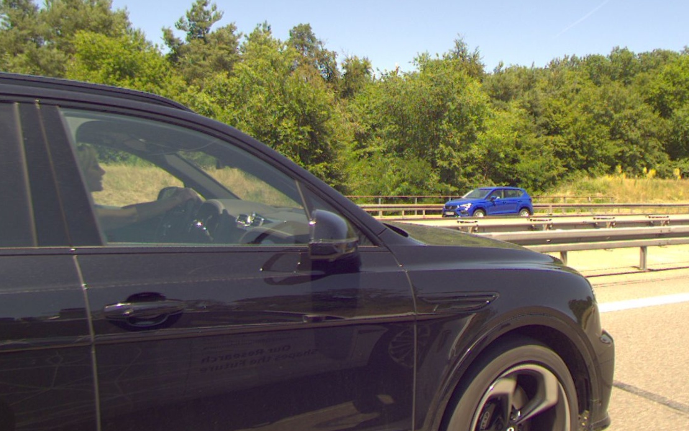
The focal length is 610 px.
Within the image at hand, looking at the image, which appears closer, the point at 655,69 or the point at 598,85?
the point at 598,85

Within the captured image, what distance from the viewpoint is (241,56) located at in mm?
42037

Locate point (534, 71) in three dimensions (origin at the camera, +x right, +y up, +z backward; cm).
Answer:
(2014, 1465, -6376)

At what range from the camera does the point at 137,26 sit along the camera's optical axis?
4777cm

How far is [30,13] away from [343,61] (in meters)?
40.3

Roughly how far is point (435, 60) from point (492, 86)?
48.5ft

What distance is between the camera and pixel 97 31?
38.8 meters

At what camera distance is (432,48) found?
53.2m

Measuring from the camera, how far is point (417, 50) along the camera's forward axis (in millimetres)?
57927

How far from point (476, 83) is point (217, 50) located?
32257 mm

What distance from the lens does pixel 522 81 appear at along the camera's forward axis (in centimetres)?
6458

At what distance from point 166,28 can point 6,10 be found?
37.1 feet

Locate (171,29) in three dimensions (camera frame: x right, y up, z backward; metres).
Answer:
(-13.86, 14.28, -48.16)

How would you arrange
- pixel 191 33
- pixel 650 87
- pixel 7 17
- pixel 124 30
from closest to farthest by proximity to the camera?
pixel 124 30 < pixel 7 17 < pixel 191 33 < pixel 650 87

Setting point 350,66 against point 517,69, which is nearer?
point 517,69

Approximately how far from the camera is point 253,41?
42691 mm

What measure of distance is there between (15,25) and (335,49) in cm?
3970

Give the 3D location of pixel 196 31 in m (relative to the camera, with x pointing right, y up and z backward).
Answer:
(-11.89, 14.12, -48.16)

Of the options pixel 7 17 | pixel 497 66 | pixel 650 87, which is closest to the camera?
pixel 7 17

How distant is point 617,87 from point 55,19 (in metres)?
54.0

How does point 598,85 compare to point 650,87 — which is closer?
point 598,85

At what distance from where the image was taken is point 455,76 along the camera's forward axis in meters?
54.3

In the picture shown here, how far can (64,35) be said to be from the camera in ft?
143
